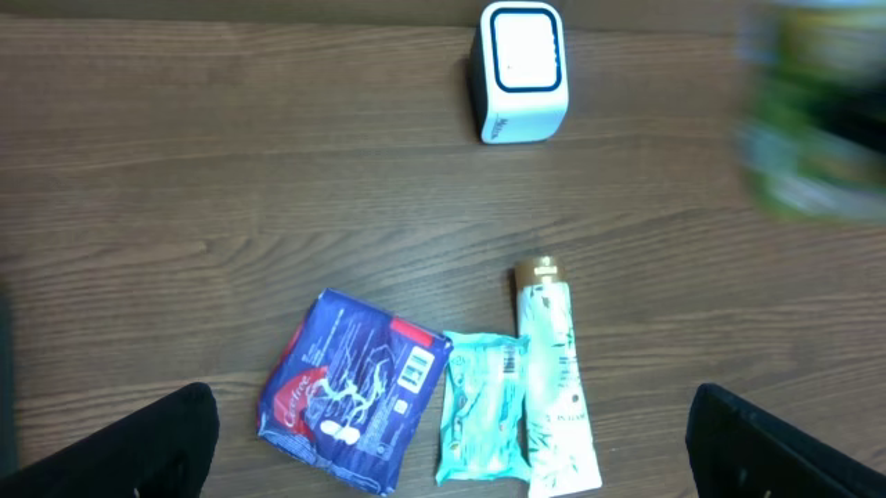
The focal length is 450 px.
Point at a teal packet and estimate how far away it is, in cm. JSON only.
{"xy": [481, 457], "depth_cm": 37.7}
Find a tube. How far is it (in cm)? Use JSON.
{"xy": [558, 421], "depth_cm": 38.9}
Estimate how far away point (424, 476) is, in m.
0.390
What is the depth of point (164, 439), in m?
0.077
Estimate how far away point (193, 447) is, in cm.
8.6
